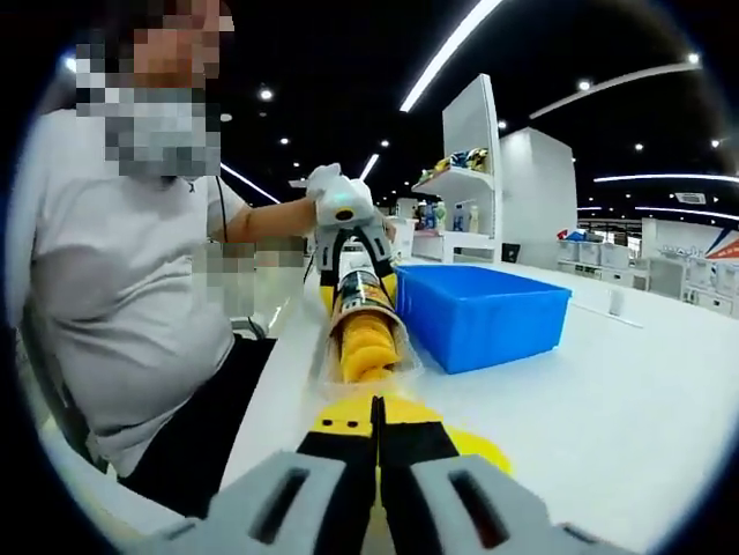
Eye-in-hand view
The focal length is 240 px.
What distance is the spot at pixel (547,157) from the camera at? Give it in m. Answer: 2.41 metres
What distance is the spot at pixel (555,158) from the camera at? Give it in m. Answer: 2.45 metres
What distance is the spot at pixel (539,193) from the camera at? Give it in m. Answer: 2.44 metres
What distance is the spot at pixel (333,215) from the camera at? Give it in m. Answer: 0.31 metres
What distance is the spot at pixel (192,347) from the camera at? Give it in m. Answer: 0.21 metres
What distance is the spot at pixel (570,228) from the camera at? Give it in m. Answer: 2.62 metres
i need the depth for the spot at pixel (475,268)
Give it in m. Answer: 0.42 metres
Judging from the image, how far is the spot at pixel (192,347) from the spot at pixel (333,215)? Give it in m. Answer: 0.25 metres
